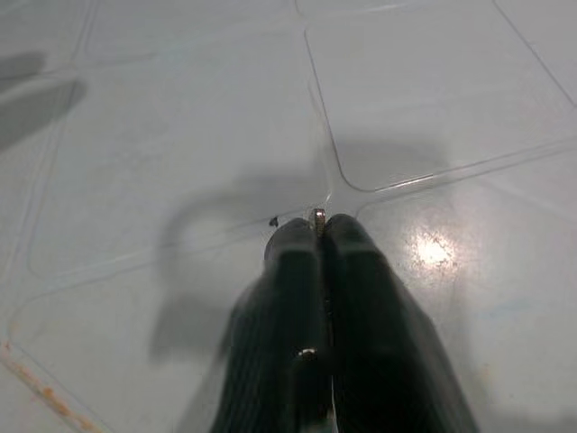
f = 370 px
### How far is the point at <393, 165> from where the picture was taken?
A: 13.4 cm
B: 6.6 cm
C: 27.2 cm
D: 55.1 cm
A

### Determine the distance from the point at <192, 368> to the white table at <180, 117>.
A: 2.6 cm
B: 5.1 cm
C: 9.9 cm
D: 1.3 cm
C

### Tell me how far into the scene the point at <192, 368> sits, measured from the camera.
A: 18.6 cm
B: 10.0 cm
B

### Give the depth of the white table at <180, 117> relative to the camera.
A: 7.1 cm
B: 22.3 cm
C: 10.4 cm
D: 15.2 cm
D

